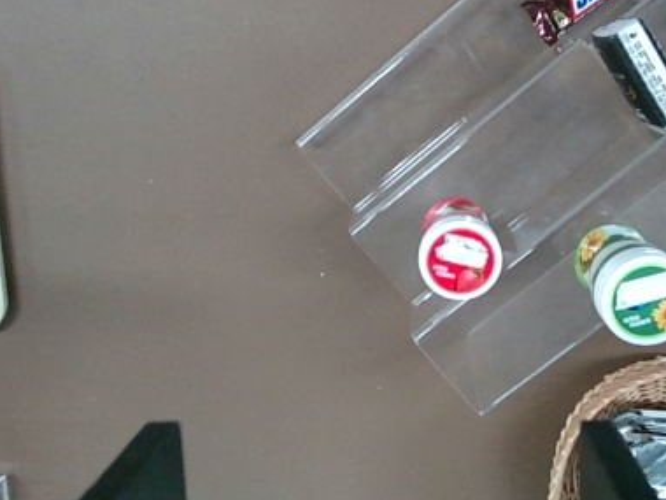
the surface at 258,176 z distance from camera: 0.614 m
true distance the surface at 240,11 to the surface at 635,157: 0.346 m
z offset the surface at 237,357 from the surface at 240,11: 0.090 m
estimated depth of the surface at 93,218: 0.643 m
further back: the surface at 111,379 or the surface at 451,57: The surface at 111,379
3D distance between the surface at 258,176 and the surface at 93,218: 0.149 m
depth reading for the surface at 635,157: 0.539 m
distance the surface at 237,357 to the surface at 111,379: 0.118 m
